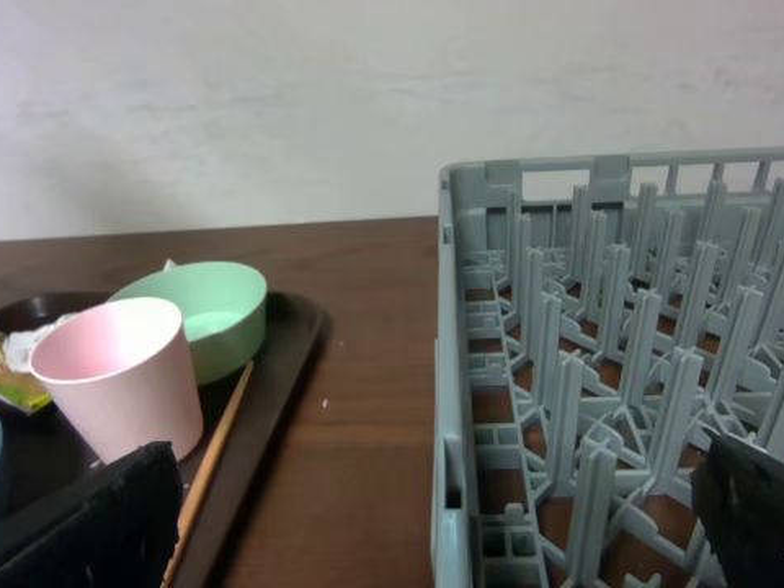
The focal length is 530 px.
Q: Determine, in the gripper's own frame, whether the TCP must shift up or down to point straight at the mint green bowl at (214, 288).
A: down
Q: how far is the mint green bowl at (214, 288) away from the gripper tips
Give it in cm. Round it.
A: 38cm
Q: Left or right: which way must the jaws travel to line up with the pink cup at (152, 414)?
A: left
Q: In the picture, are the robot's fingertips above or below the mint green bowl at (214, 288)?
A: below
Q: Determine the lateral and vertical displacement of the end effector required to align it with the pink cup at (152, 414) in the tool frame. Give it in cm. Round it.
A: 15cm left, then 10cm down
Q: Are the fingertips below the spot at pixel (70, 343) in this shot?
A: yes
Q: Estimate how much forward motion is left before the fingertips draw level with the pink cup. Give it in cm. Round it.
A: 15cm
